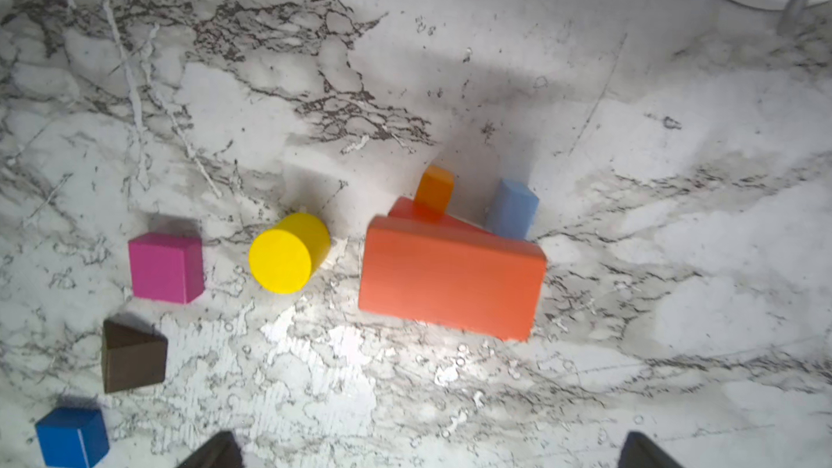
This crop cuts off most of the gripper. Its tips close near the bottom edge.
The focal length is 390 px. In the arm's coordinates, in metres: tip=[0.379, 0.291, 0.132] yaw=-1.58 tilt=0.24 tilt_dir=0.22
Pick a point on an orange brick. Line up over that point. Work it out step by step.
Orange brick: pixel (454, 278)
Going straight down, the gripper lands at: (441, 280)
Offset right in the picture ≈ 0.007 m
Offset up in the picture ≈ 0.029 m
Picture right, in the arm's axes = (cos(yaw), sin(yaw)) = (cos(-1.58), sin(-1.58)) = (-0.009, -1.000)
Picture up, in the arm's axes = (-sin(yaw), cos(yaw)) = (1.000, -0.009)
Move = offset right · picture right + offset up · picture up = 0.007 · (-0.009, -1.000) + 0.029 · (1.000, -0.009) = (0.029, -0.007) m
Goal = tip + move = (0.379, 0.291) + (0.029, -0.007) = (0.408, 0.284) m
Distance to move = √(0.029² + (-0.007)²) = 0.030 m
Lined up to begin with (within 0.02 m)? 0.030 ≥ 0.02, so no
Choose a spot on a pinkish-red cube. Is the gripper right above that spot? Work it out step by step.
Pinkish-red cube: pixel (167, 270)
Going straight down, the gripper lands at: (441, 280)
Offset right in the picture ≈ -0.140 m
Offset up in the picture ≈ 0.008 m
Picture right, in the arm's axes = (cos(yaw), sin(yaw)) = (cos(-1.58), sin(-1.58)) = (-0.009, -1.000)
Picture up, in the arm's axes = (-sin(yaw), cos(yaw)) = (1.000, -0.009)
Move = offset right · picture right + offset up · picture up = -0.140 · (-0.009, -1.000) + 0.008 · (1.000, -0.009) = (0.009, 0.140) m
Goal = tip + move = (0.379, 0.291) + (0.009, 0.140) = (0.388, 0.431) m
Distance to move = √(0.009² + 0.140²) = 0.140 m
Lined up (within 0.02 m)? 0.140 ≥ 0.02, so no
